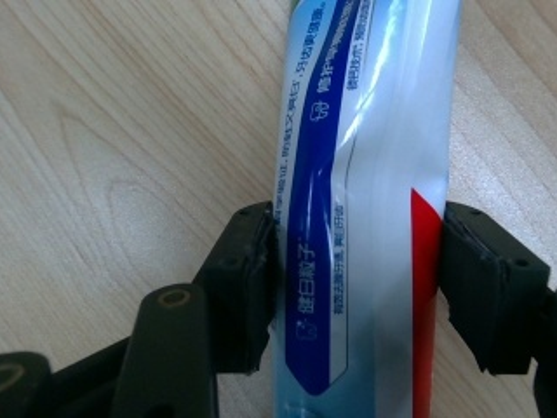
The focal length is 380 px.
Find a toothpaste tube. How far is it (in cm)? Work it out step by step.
Location: (362, 159)
Endpoints: (274, 201), (439, 213)
Span in the image = √((439 - 274)² + (213 - 201)²) = 165 px
Actual span ≈ 3.5 cm
Depth = focal length × actual span / span in the image = 380 × 3.5 / 165 = 8.1 cm
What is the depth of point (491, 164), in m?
0.113
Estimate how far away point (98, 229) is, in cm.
12.4
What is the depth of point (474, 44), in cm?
11.1
